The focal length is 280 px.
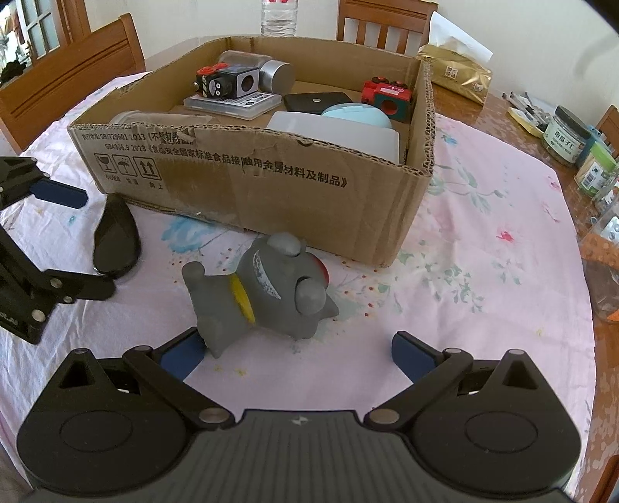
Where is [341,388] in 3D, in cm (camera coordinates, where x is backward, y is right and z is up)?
(-13.7, 2.1, -6.3)

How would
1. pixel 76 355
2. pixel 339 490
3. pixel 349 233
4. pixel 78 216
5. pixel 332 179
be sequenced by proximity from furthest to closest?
pixel 78 216 > pixel 349 233 > pixel 332 179 > pixel 76 355 > pixel 339 490

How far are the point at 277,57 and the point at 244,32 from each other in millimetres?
1142

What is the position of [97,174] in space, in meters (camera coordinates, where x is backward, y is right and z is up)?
(-0.185, -0.165, 0.074)

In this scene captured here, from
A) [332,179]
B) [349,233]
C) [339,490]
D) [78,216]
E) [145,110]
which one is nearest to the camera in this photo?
[339,490]

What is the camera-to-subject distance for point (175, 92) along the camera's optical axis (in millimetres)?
246

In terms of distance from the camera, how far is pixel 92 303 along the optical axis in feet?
0.52

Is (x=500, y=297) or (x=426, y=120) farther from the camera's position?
(x=500, y=297)

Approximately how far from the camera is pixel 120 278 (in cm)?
16.8

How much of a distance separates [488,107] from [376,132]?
1.226ft

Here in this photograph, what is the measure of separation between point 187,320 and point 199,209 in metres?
0.07

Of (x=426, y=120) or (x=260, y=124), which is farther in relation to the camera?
(x=260, y=124)

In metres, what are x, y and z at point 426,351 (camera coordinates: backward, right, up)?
(-0.103, 0.050, -0.034)

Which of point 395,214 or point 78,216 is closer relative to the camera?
point 395,214

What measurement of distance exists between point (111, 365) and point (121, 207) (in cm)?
15.4

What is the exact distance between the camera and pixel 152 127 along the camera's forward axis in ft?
0.43

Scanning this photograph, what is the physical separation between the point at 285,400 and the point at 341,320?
0.05 metres

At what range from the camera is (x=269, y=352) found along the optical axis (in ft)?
0.48

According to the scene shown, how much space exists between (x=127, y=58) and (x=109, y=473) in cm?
75.8

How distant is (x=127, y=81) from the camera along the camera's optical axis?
0.37 metres

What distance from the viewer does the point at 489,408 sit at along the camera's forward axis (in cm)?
5.1

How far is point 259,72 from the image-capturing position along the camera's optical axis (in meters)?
0.24

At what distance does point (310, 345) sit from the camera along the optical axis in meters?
0.15
